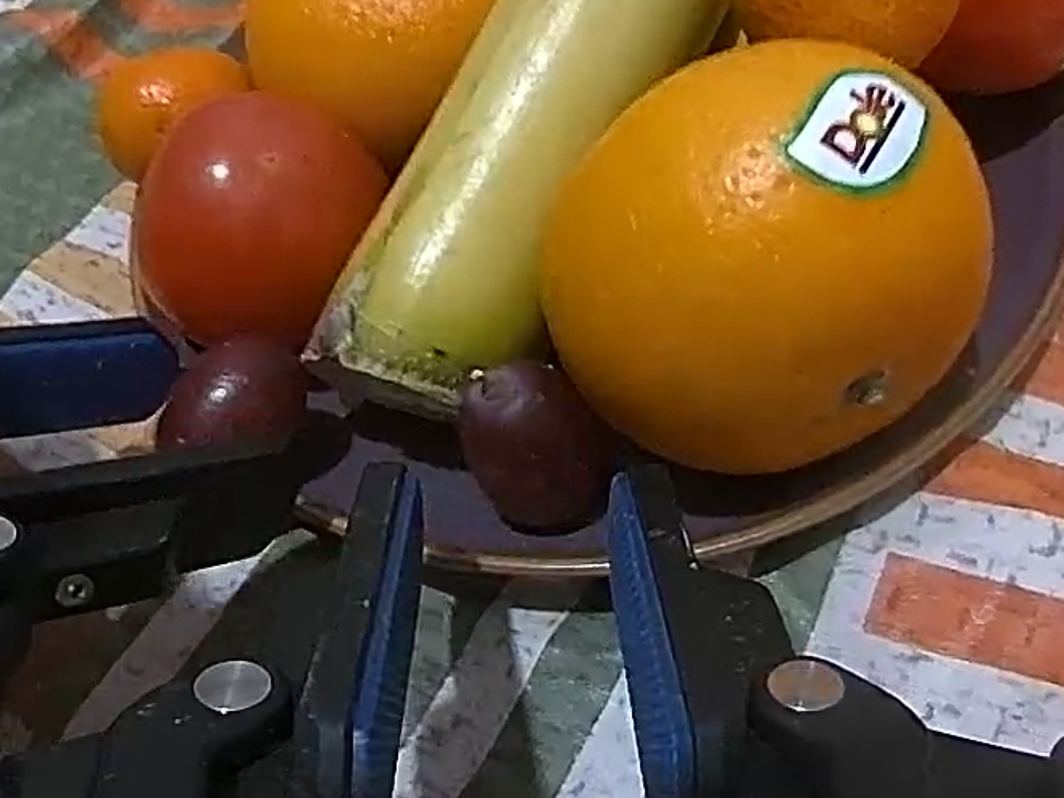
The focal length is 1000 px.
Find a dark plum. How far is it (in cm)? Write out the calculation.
Pixel: (523, 421)
Edge pixels: (482, 370), (589, 525)
Size in the image = sqrt((589 - 482)^2 + (525 - 370)^2) = 188 px
Physical size: about 2.7 cm
Depth = focal length * physical size / size in the image = 1000 * 2.7 / 188 = 14.4 cm
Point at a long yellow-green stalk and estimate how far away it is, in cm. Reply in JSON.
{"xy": [537, 94], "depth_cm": 14.7}
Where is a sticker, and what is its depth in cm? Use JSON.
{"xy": [860, 133], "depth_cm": 10.7}
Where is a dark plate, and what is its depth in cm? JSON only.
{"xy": [1061, 220], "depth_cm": 15.1}
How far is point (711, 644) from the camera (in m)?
0.084
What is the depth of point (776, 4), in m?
0.142
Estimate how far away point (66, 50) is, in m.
0.270
